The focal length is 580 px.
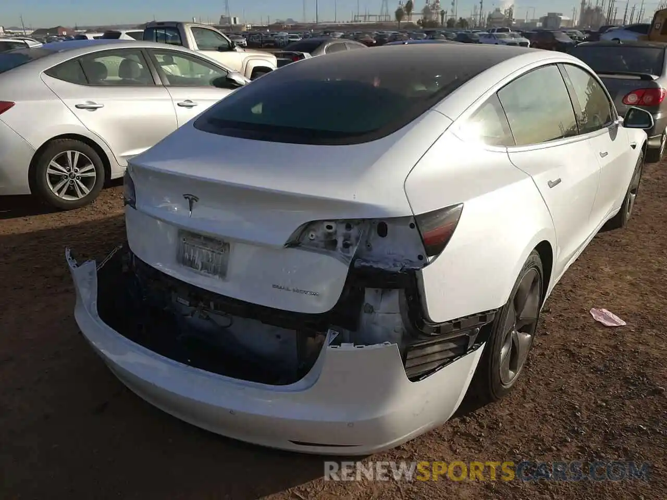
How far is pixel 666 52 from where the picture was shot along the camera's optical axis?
7848 millimetres

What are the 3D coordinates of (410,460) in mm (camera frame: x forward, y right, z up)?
(2523, 338, -919)

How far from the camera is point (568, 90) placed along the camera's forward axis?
3.50 meters

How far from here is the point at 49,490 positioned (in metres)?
2.35

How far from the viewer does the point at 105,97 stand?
5.87 m

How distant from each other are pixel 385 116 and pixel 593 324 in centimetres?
208

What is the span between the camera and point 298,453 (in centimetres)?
249

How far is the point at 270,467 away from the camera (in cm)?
247

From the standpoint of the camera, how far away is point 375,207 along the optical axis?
201cm

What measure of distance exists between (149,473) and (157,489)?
11 cm

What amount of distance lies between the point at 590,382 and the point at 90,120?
500 centimetres

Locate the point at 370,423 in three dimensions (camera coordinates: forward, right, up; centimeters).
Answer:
(208, 13, -63)

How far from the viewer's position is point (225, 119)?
2848 mm

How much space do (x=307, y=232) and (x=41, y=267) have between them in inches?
126

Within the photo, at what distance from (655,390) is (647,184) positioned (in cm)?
485

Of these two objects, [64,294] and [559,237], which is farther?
[64,294]

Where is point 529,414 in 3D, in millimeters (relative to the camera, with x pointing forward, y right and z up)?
(2787, 947, -793)

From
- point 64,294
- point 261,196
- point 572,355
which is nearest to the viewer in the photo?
point 261,196

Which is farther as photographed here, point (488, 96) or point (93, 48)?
point (93, 48)

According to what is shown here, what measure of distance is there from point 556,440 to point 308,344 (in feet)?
4.20

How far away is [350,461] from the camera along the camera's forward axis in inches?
97.8

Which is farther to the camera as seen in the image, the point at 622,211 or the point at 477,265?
the point at 622,211

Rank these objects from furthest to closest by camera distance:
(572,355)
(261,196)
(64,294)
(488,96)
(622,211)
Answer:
1. (622,211)
2. (64,294)
3. (572,355)
4. (488,96)
5. (261,196)
